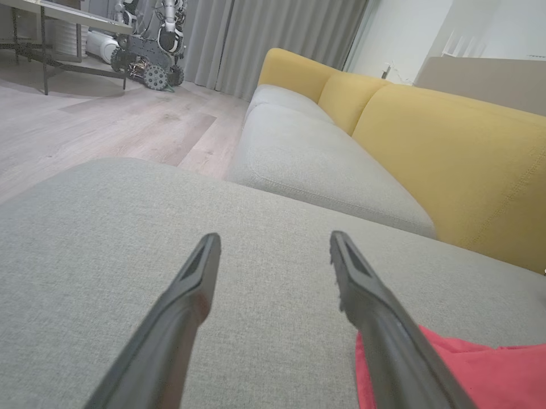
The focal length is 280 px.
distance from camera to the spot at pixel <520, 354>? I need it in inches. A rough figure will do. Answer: It's 10 inches away.
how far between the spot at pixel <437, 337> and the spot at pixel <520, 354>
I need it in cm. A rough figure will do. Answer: Roughly 7 centimeters.
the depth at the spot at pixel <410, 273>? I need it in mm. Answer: Somewhere near 373 millimeters.
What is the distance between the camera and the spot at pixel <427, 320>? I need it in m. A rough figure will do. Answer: Roughly 0.30 meters from the viewpoint.
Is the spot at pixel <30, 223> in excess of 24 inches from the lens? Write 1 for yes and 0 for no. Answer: 0
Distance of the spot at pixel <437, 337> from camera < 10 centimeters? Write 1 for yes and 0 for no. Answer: 0
